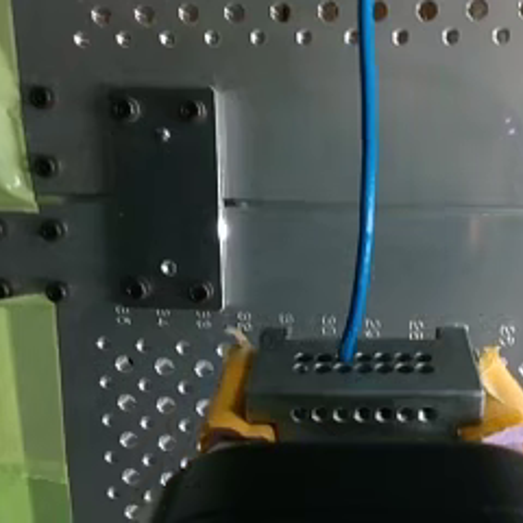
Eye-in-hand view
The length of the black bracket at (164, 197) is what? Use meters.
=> roughly 0.098 m
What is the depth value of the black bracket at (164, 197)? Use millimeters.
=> roughly 295 mm
